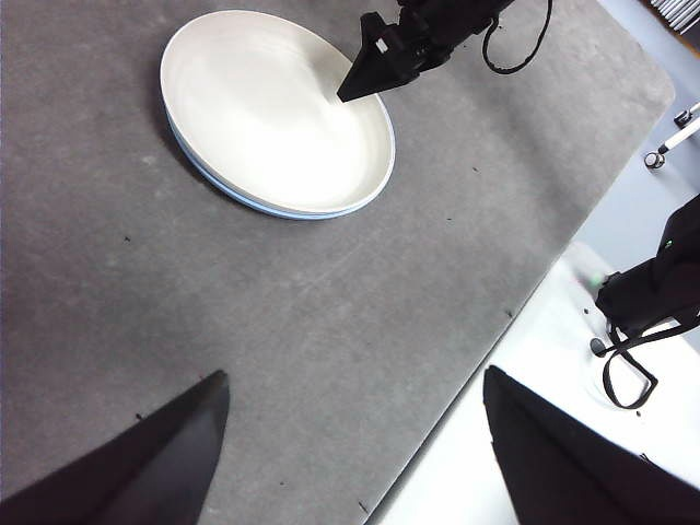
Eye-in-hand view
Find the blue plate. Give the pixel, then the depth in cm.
<235, 195>, 38 centimetres
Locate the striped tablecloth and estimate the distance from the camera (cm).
I don't see any striped tablecloth in this image.
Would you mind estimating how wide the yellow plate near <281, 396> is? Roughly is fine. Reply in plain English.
I can't answer that: there isn't a yellow plate in the photo.
